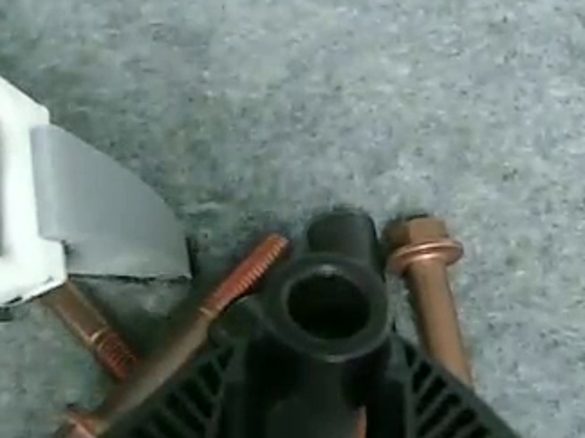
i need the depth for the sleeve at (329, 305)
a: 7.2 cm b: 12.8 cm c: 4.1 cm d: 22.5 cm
b
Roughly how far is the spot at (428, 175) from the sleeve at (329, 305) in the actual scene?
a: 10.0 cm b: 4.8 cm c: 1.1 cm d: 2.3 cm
a
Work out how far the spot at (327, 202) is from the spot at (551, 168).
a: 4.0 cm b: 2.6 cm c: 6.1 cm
c
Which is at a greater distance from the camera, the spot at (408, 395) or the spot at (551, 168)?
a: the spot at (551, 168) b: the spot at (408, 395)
a
